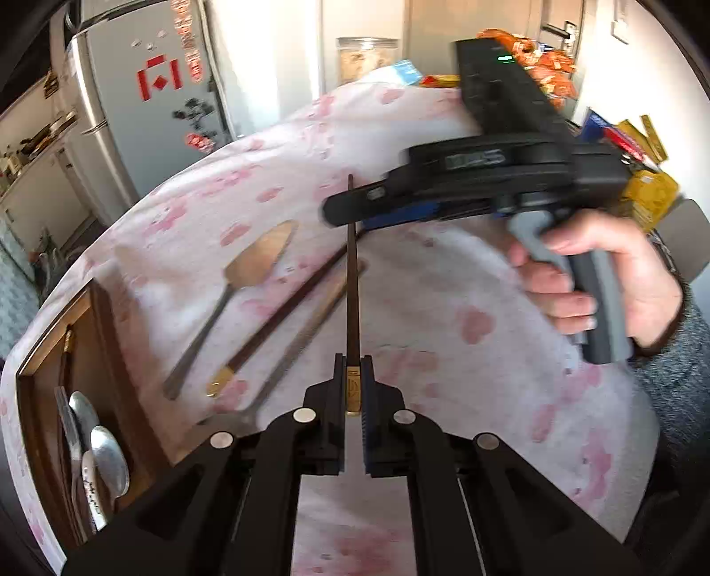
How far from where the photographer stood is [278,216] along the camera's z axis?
0.786 ft

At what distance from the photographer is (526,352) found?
16.2 centimetres

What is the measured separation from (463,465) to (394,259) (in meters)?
0.17

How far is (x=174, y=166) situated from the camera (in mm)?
635

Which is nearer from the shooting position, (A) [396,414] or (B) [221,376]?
(A) [396,414]

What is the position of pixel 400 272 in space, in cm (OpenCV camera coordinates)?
(3.6, -1.6, 20.2)

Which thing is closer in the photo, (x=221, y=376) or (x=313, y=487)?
(x=313, y=487)

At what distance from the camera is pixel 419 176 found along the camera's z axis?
0.10 m

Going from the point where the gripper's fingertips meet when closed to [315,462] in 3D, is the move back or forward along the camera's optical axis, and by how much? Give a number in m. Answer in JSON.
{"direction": "back", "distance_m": 0.066}

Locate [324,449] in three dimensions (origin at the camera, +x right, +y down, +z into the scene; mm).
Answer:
(-8, 44, 68)

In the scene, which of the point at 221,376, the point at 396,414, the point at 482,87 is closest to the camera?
the point at 396,414

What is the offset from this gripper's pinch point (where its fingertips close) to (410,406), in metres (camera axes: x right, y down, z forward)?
(0.034, 0.031, 0.016)

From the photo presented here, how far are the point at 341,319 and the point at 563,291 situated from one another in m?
0.14

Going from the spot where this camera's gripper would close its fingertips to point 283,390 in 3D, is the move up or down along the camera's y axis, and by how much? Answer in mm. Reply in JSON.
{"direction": "down", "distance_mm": 23}

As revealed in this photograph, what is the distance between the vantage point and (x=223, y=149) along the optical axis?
13.19 inches

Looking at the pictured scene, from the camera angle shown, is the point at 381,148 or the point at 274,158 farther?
the point at 274,158

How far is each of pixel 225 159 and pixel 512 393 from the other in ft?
1.34

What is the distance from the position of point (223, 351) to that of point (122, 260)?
17.9cm

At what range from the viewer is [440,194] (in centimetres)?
10.3

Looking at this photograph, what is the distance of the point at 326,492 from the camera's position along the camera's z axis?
0.12 m

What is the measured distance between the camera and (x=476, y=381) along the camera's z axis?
0.503ft

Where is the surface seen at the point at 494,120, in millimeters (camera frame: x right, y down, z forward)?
(86, -105, 125)

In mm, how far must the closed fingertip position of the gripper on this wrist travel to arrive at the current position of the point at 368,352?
37

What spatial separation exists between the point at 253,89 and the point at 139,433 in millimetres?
872

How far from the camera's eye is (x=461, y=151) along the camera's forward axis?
92 mm

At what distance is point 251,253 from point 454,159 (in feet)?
0.56

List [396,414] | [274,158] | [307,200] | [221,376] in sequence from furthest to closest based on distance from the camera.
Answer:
[274,158], [307,200], [221,376], [396,414]
